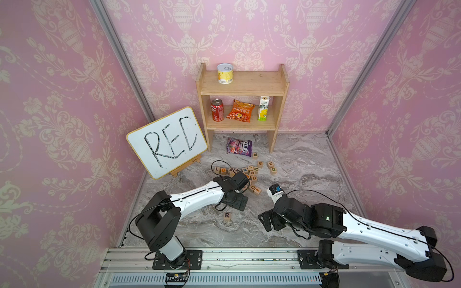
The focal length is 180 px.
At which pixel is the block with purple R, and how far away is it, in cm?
(227, 216), 84.4 cm
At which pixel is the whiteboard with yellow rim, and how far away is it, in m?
(165, 144), 0.916 m
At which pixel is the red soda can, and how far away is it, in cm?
(217, 107), 90.6 cm
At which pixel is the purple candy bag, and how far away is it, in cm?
(234, 145), 111.1 cm
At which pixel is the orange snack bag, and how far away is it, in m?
(242, 111), 0.987 m
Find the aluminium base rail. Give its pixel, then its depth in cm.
(281, 268), 74.6 cm
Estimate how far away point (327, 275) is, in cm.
72.3
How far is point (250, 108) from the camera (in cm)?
101.2
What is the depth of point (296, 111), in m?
1.133
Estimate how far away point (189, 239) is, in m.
0.811
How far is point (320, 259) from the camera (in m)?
0.657
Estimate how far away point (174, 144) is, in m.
0.949
